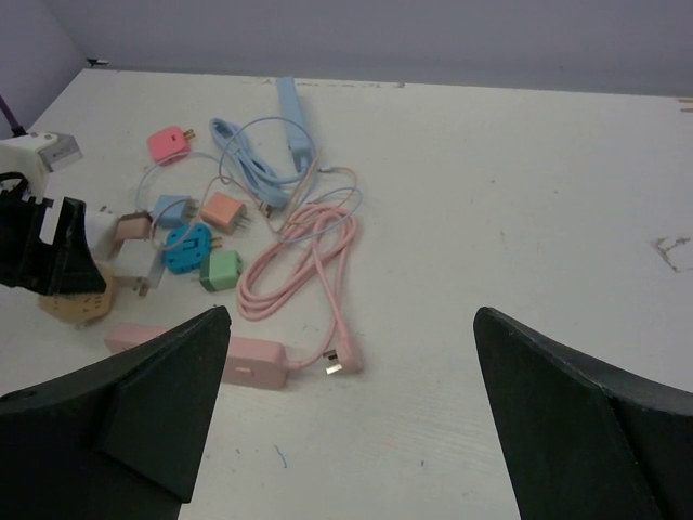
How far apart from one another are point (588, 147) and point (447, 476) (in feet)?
1.446

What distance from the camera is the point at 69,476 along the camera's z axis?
0.221 ft

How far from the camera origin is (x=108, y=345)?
1.495 ft

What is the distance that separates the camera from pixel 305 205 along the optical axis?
56.5 cm

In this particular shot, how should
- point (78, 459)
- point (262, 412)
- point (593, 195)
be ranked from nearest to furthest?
point (78, 459)
point (262, 412)
point (593, 195)

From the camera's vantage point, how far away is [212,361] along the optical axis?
0.133m

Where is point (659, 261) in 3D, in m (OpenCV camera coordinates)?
(0.330, -0.006, 0.455)

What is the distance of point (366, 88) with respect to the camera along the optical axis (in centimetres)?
67.6

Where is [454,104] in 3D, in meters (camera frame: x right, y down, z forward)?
(0.146, -0.239, 0.627)

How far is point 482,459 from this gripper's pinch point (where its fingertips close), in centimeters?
30.5

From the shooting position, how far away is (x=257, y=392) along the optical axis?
0.446m

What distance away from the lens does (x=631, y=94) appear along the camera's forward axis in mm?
587

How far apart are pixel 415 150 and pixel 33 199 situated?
44.4 cm

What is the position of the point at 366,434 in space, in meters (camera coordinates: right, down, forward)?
(0.011, 0.162, 0.409)

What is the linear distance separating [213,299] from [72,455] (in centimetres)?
46.3

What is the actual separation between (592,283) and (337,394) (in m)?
0.296

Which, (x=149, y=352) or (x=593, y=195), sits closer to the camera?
(x=149, y=352)

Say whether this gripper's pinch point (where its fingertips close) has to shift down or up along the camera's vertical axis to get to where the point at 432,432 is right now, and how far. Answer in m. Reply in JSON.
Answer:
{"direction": "down", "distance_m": 0.139}

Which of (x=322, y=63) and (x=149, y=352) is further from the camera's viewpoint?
(x=322, y=63)

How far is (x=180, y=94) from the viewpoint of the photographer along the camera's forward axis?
29.29 inches

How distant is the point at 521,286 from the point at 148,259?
17.48 inches

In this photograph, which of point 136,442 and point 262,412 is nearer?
point 136,442

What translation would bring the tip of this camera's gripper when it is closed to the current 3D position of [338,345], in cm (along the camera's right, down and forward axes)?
(-1.6, 6.1, 28.0)

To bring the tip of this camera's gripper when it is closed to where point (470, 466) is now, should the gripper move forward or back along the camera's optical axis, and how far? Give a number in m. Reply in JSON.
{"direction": "forward", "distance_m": 0.232}

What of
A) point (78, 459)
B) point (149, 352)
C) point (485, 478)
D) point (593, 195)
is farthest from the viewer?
point (593, 195)

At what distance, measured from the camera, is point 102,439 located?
76 millimetres

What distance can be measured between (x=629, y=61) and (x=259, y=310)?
1.989 ft
